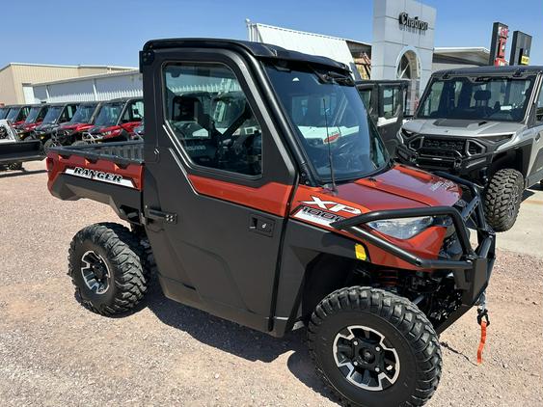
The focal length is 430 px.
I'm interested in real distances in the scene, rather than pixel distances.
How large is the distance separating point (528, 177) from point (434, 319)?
4.93 meters

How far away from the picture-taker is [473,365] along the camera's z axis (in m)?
3.17

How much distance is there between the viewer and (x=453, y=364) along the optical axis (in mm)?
3172

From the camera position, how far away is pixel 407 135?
22.8ft

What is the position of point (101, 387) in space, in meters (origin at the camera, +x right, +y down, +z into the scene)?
(-1.15, 1.24, 2.91)

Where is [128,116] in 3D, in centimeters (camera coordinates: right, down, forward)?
(-429, -262, 1299)

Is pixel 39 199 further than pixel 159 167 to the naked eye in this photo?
Yes

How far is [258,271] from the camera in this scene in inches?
109

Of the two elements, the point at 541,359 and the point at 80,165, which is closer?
the point at 541,359

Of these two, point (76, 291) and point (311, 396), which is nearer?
point (311, 396)

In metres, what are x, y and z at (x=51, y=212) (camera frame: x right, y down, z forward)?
(-3.90, 0.16, 7.64)

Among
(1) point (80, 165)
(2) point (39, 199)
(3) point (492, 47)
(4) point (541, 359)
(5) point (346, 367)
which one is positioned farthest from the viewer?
(3) point (492, 47)

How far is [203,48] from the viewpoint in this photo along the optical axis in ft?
9.22

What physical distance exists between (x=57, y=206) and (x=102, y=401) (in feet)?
20.3

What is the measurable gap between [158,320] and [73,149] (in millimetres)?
1877

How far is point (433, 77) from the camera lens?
762 cm

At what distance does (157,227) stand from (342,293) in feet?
4.77

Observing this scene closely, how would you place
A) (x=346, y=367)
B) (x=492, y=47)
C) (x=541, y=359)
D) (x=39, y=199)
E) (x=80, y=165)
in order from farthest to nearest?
(x=492, y=47) > (x=39, y=199) > (x=80, y=165) > (x=541, y=359) > (x=346, y=367)

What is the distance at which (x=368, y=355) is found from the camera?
2.60 meters

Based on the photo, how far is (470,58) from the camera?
3861cm

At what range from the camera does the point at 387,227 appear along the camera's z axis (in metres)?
2.48

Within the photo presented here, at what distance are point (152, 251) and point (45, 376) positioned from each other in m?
1.13

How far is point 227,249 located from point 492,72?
20.2 ft
